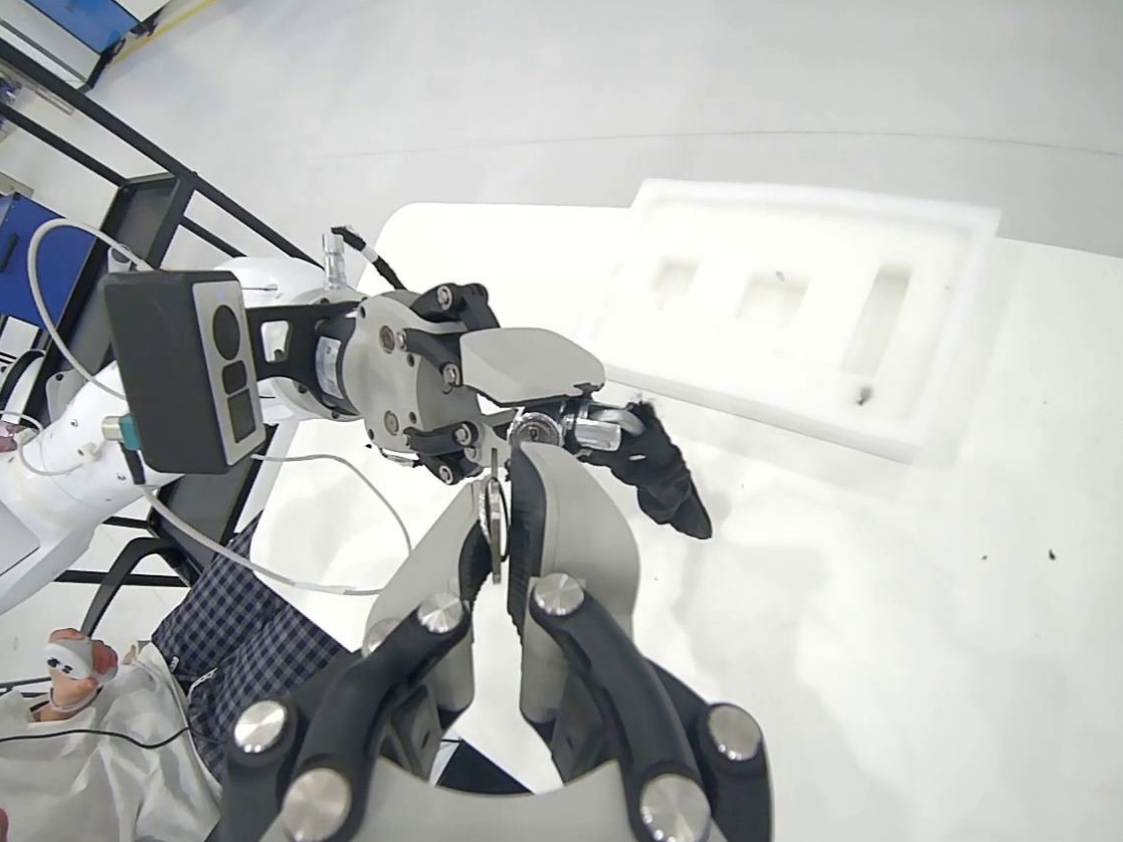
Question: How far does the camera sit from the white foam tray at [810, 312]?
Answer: Around 39.1 cm

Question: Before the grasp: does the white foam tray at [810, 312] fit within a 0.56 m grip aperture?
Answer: Yes

